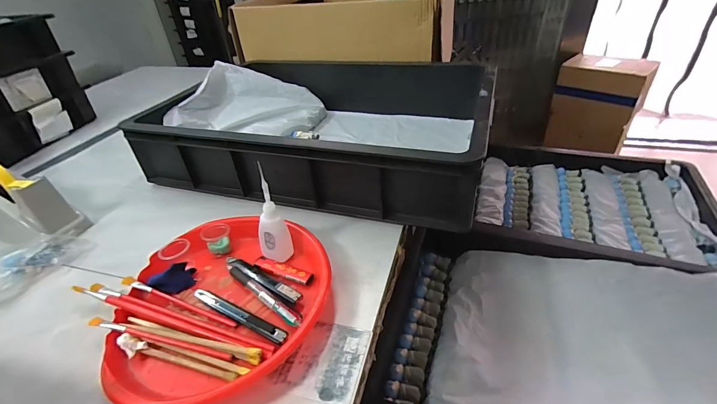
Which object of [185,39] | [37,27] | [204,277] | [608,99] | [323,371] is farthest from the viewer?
[185,39]

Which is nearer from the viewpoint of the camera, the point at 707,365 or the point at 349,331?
the point at 349,331

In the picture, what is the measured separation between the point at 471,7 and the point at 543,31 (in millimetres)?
407

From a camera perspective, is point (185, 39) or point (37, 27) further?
point (185, 39)

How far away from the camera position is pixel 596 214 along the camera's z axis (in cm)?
81.7

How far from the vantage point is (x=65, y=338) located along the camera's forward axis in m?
0.412

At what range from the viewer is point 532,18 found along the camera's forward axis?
5.751ft

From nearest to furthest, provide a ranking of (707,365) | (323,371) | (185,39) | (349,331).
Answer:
1. (323,371)
2. (349,331)
3. (707,365)
4. (185,39)

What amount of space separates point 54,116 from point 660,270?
1291 mm

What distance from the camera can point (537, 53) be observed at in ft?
6.010

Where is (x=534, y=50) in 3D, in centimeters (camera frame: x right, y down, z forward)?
(92.9, -79.6, 182.7)

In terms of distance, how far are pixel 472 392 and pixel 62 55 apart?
1.140 meters

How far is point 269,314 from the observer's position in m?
0.388

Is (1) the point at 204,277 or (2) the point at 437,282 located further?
(2) the point at 437,282

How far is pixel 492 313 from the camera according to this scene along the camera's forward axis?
602mm

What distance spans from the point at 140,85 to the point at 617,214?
1370 millimetres

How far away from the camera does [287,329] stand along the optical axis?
14.37 inches

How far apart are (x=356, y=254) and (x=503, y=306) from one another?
1.034 ft

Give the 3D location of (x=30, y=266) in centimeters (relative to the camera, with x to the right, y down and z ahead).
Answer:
(-44.8, 8.7, 47.4)

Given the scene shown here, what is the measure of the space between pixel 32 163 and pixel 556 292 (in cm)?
108.9

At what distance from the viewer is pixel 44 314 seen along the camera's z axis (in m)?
0.439

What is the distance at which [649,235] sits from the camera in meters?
0.748

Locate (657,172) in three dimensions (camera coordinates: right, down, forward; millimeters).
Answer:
(759, -74, 881)
